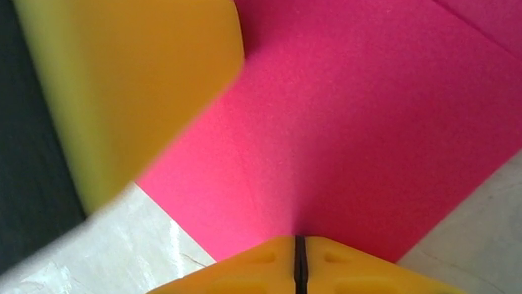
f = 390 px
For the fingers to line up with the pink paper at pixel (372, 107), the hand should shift 0.5 inches to the right.
